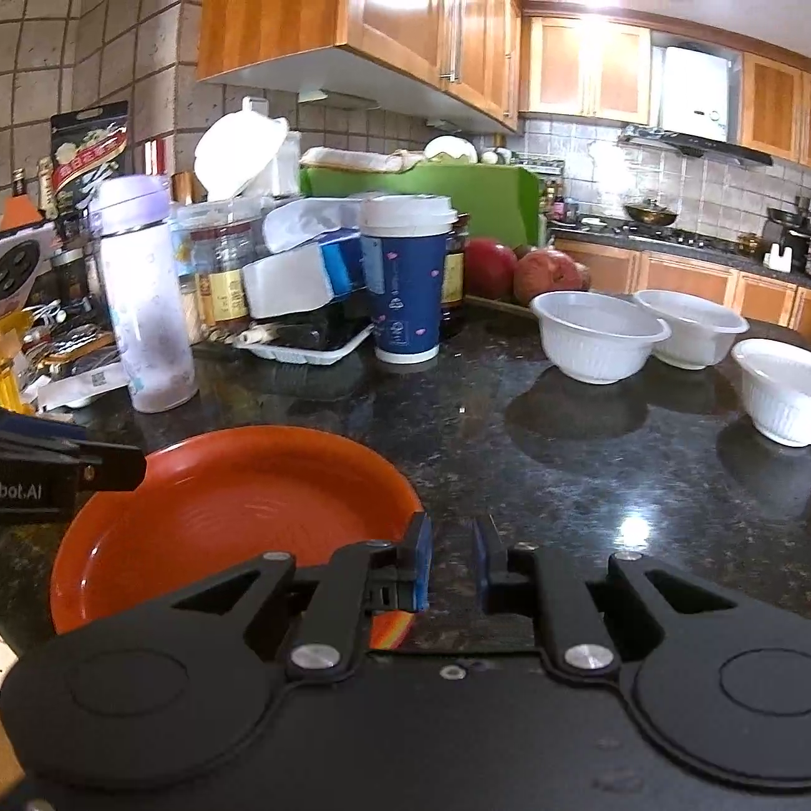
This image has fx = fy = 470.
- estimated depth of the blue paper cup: 16.0 inches
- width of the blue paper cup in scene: 2.9 inches
